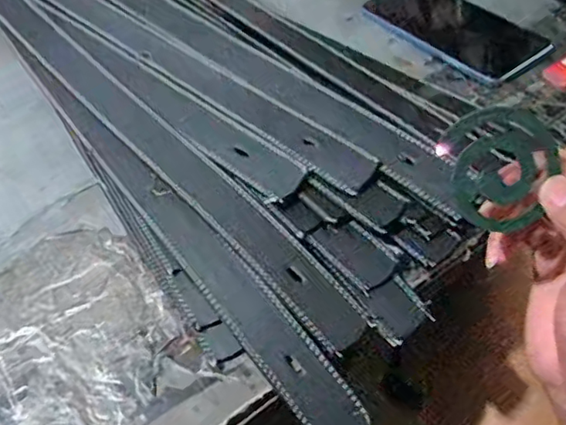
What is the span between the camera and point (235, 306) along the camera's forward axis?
336 millimetres

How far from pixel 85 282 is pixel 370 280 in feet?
0.60

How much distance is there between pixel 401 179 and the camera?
1.201ft

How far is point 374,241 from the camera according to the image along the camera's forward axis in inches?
14.17

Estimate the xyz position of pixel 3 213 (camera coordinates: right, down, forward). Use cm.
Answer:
(-20.3, 0.1, 42.4)

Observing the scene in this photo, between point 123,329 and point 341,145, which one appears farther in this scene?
point 341,145

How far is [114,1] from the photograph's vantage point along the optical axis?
54.0 centimetres

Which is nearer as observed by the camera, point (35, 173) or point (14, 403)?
point (14, 403)

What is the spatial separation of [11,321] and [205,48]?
0.26m

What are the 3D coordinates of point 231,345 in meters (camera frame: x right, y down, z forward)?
(-0.029, 0.076, 0.327)

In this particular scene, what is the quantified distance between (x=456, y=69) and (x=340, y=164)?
0.525ft

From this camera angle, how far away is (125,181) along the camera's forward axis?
40.0 cm

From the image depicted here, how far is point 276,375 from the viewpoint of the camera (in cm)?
31.6

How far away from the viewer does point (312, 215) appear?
37.0 centimetres

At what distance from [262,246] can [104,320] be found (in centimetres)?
10.7

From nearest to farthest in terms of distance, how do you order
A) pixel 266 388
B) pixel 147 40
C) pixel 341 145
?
pixel 266 388 < pixel 341 145 < pixel 147 40

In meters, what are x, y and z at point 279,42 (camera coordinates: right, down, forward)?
(-0.003, -0.140, 0.477)

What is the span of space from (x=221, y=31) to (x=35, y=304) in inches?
10.46

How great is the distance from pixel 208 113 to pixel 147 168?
2.43 inches

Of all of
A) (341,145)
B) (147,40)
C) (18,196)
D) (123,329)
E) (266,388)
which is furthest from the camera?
(147,40)

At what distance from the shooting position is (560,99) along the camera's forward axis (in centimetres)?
42.4

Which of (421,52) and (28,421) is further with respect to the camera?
(421,52)

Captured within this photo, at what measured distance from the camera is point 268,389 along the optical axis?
1.037 feet
